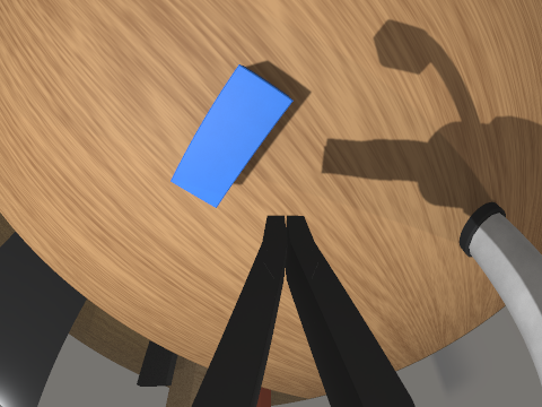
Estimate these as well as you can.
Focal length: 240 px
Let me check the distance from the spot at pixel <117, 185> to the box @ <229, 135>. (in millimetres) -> Roughly 158 mm
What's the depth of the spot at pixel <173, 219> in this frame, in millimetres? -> Roughly 246 mm
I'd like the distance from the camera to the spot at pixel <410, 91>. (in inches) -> Roughly 7 in
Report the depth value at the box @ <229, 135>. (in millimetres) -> Roughly 155 mm
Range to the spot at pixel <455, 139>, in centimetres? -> Roughly 20 cm
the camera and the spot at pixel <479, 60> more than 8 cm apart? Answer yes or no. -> Yes
